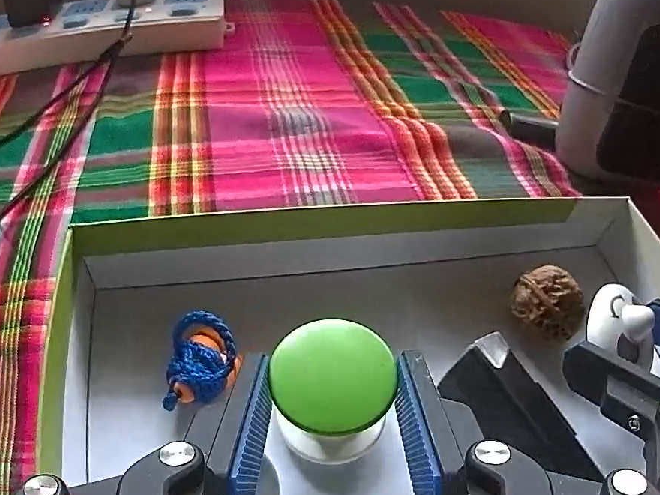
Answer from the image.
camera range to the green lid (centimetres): 10.9
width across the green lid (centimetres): 3.1
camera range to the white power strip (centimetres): 28.0
